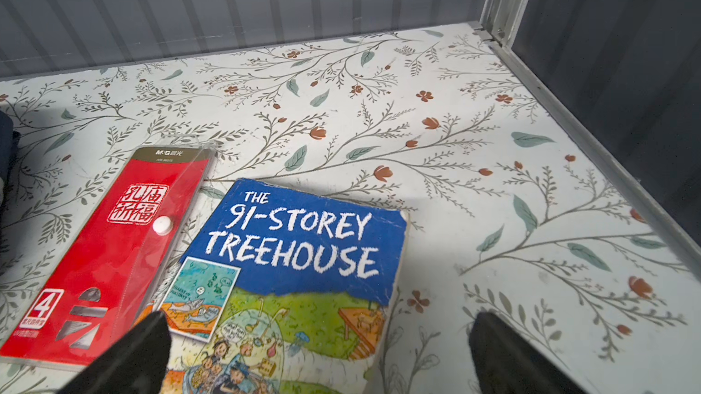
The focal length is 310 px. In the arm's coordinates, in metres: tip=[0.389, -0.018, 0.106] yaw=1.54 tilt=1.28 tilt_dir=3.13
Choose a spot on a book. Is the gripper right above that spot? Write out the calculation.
Book: at (276, 300)
Spot straight below the gripper: (329, 382)
Offset right in the picture: about -0.028 m
Offset up in the picture: about 0.036 m
Picture right, in the arm's axes = (cos(yaw), sin(yaw)) = (cos(1.54), sin(1.54)) = (0.031, 1.000)
Picture up, in the arm's axes = (-sin(yaw), cos(yaw)) = (-1.000, 0.031)
Move = offset right * picture right + offset up * picture up = -0.028 * (0.031, 1.000) + 0.036 * (-1.000, 0.031) = (-0.037, -0.027) m
Goal = tip + move = (0.389, -0.018) + (-0.037, -0.027) = (0.352, -0.045) m
Length of the move = sqrt((-0.037)^2 + (-0.027)^2) = 0.046 m
Lined up (within 0.02 m)? 0.046 >= 0.02, so no
